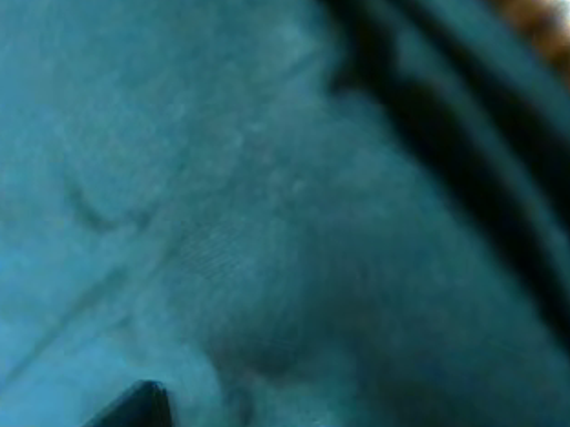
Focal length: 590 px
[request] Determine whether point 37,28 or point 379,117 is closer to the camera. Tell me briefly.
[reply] Point 379,117 is the nearer one.
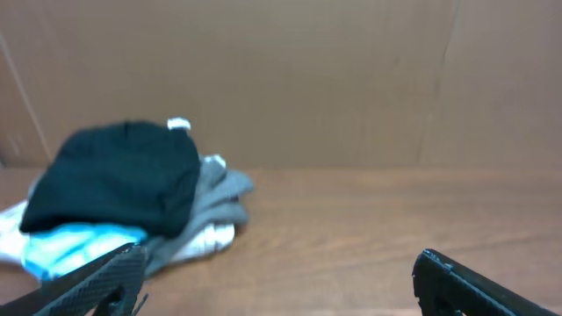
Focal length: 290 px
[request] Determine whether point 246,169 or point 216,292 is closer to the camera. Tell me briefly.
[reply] Point 216,292 is the nearer one.
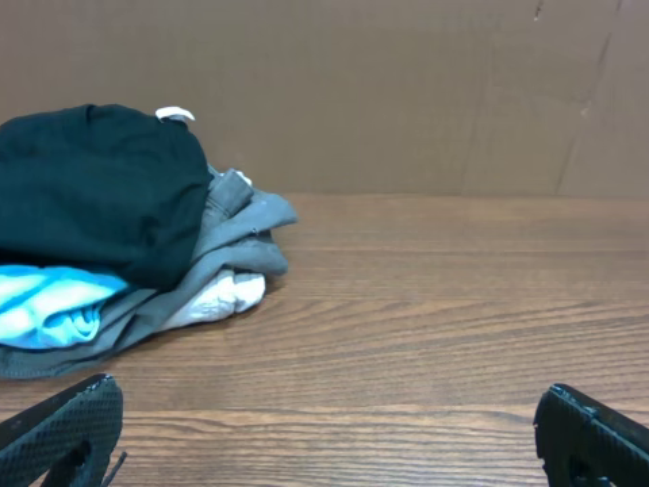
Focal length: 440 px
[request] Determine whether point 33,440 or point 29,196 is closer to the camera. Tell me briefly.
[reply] Point 33,440 is the nearer one.
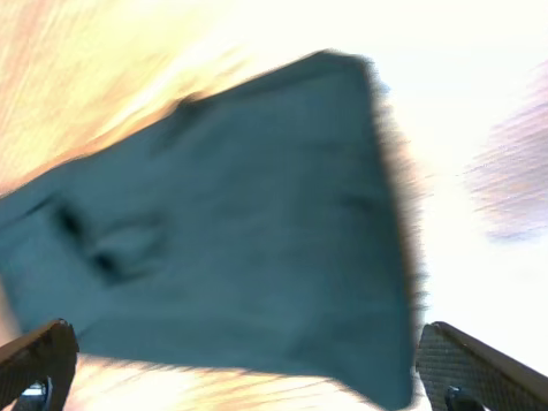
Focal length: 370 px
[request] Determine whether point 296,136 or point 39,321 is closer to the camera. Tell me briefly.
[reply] Point 296,136 is the nearer one.
